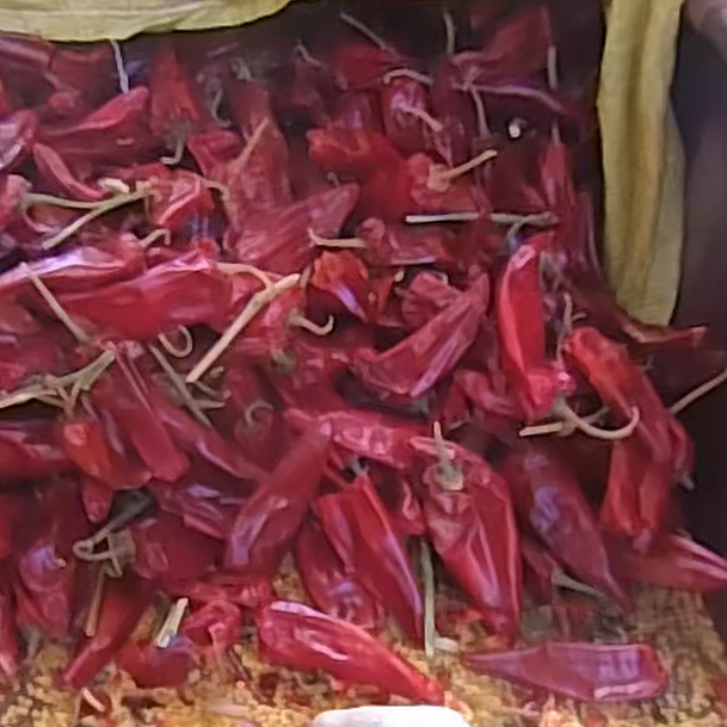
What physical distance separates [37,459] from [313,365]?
0.143 meters

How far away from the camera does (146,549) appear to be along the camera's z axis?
0.429m

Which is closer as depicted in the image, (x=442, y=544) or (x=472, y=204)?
(x=442, y=544)

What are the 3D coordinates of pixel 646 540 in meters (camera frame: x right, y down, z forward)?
(0.131, 0.085, 0.456)

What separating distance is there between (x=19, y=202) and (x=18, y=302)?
1.80 inches

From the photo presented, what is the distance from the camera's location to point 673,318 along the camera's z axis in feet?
1.816

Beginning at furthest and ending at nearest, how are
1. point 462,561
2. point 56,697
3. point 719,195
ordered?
point 719,195
point 462,561
point 56,697

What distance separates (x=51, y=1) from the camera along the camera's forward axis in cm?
50.9

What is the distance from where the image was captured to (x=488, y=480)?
0.439m

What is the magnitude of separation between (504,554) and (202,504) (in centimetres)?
14.9

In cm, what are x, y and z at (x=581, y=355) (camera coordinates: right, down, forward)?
(10.2, -0.1, 47.4)

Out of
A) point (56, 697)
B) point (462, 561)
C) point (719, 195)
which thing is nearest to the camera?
point (56, 697)

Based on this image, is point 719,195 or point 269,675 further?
point 719,195

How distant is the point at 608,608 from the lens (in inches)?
18.52

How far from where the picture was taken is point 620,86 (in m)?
0.534

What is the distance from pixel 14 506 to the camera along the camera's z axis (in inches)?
17.44

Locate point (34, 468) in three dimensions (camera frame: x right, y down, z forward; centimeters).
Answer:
(-16.1, 5.1, 44.3)

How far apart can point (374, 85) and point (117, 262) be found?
251 millimetres

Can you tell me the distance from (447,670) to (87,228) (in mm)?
274

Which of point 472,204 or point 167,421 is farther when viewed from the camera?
point 472,204

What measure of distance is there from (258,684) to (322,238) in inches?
9.15

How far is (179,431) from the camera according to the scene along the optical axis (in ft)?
1.506

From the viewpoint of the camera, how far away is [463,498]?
1.431 ft
